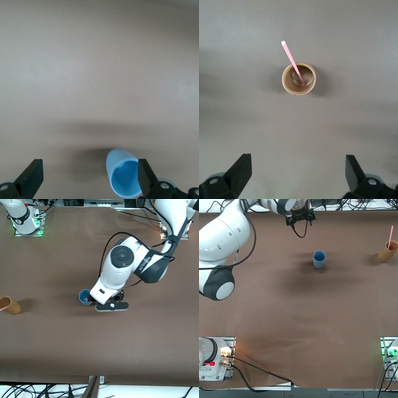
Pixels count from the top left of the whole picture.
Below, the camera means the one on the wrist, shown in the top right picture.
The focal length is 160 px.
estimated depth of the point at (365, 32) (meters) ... 0.458
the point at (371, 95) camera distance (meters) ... 0.497
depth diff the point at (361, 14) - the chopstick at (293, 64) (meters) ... 0.077
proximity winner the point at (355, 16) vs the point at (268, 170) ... point at (355, 16)
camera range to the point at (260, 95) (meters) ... 0.548
